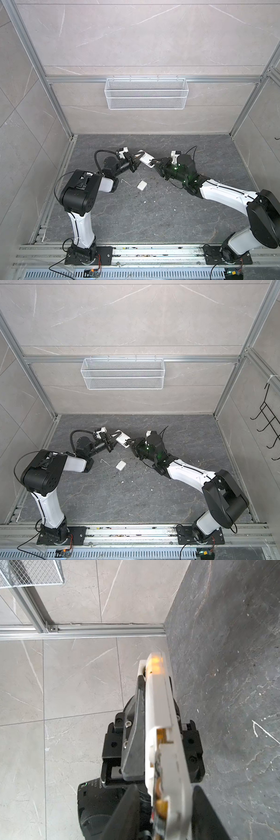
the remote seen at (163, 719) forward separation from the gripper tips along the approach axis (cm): 1.8
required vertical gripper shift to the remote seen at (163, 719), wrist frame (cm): up: 2.8
